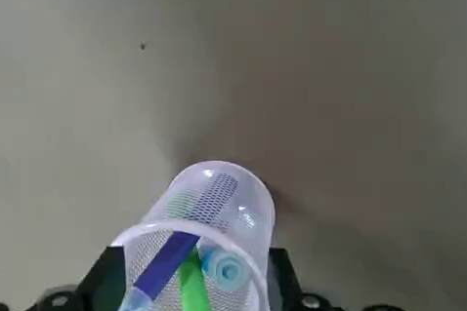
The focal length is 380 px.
Query: What is the remaining forward travel for the fingers to reach the pink cup seen at (247, 205)? (Unit: centimetres)
Result: 6.6 centimeters
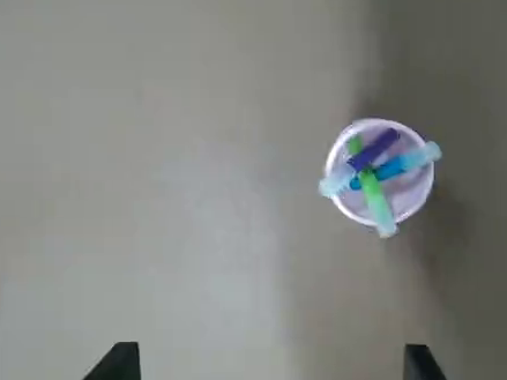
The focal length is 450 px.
Query: What is the remaining forward travel for the fingers to reach the bright-blue pen seen at (403, 166)? (Unit: centimetres)
Result: 23.3 centimeters
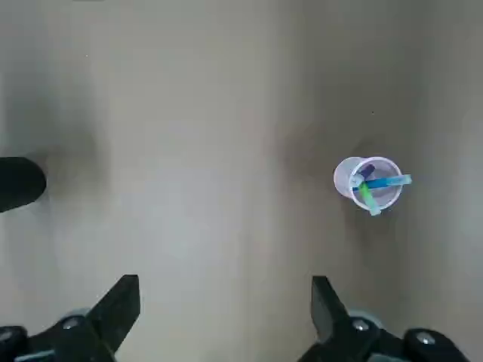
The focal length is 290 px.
Query: What is the remaining forward travel for the fingers to reach the pen seen at (381, 182)? (Unit: centimetres)
Result: 35.1 centimeters
